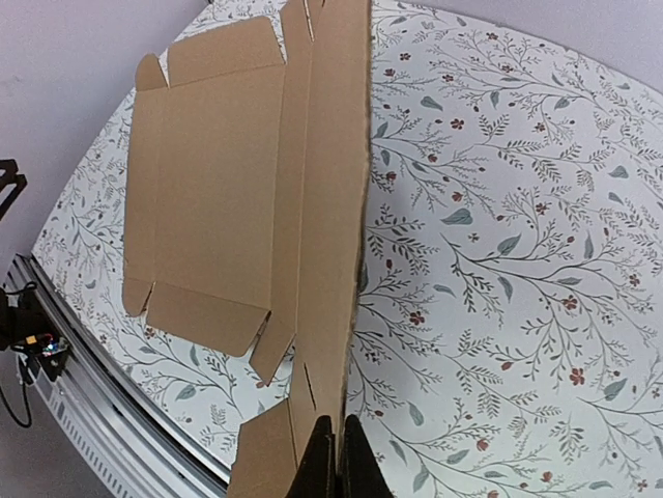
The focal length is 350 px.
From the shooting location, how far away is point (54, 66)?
0.45 m

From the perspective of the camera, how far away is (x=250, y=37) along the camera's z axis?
1.050 ft

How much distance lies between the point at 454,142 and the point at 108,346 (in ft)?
1.71

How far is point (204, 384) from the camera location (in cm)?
36.0

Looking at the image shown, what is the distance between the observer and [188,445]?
1.114ft

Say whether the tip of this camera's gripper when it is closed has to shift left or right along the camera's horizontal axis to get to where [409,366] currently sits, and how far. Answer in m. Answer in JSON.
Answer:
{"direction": "right", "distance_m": 0.072}

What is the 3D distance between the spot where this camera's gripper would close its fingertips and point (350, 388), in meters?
0.25

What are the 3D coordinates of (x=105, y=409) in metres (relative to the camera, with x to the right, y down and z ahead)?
(-0.310, 0.220, 0.377)

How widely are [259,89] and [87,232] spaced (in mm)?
385

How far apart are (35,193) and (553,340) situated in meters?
0.85

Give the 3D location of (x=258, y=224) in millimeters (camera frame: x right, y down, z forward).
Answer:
(-76, -23, 353)

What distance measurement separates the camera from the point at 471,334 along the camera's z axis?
317 mm

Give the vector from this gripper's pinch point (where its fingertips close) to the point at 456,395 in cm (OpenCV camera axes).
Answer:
(11.6, 8.8, 20.9)

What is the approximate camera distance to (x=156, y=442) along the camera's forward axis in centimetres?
34.8

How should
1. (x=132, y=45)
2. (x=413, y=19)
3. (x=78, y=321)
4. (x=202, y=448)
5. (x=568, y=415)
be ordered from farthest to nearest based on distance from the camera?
(x=132, y=45) → (x=413, y=19) → (x=78, y=321) → (x=202, y=448) → (x=568, y=415)

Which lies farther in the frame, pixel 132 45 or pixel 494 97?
pixel 132 45

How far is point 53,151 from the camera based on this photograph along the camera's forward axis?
52.2cm

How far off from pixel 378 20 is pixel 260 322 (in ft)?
1.60

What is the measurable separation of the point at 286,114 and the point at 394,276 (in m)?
0.19

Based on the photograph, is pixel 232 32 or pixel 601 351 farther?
pixel 232 32

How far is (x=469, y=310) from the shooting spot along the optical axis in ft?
1.07

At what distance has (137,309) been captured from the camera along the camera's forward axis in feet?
1.25

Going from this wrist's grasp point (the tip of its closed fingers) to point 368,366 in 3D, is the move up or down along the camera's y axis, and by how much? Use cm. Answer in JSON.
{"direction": "down", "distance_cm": 6.3}

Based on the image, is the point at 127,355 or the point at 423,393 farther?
the point at 127,355

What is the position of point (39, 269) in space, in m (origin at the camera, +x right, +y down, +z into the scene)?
(-0.543, 0.040, 0.498)

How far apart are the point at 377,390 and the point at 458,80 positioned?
15.48 inches

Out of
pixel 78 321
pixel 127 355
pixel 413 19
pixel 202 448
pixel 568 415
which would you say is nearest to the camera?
pixel 568 415
